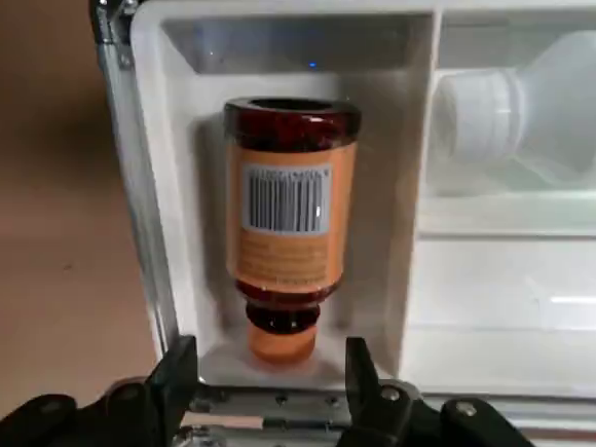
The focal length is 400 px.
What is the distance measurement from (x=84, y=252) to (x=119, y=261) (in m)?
0.025

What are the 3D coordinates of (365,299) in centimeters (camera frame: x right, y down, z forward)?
(3.0, 3.4, 18.0)

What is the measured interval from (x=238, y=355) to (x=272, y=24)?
0.130 metres

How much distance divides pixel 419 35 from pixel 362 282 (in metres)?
0.101

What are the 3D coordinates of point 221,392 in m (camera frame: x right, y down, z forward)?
(-0.032, 0.071, 0.167)

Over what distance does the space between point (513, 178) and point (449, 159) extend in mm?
44

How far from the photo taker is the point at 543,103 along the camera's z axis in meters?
0.116

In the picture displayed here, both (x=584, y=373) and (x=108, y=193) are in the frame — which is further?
(x=108, y=193)

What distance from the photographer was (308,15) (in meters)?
0.110

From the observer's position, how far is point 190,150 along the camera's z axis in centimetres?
14.6

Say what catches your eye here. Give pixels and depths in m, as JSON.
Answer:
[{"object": "dark brown iodophor", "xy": [287, 219], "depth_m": 0.128}]

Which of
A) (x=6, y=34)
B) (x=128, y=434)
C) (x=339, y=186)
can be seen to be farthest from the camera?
(x=6, y=34)

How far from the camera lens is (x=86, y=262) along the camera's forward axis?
0.277 meters

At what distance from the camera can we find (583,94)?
111 millimetres

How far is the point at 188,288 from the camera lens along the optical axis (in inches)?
5.77

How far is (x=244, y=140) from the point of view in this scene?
121mm

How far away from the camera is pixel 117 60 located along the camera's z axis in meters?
0.112

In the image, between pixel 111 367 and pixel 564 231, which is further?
pixel 111 367
